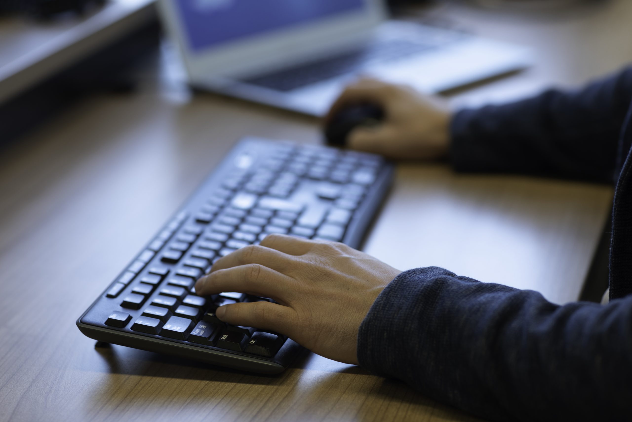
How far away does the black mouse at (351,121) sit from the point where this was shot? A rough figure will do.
96 cm

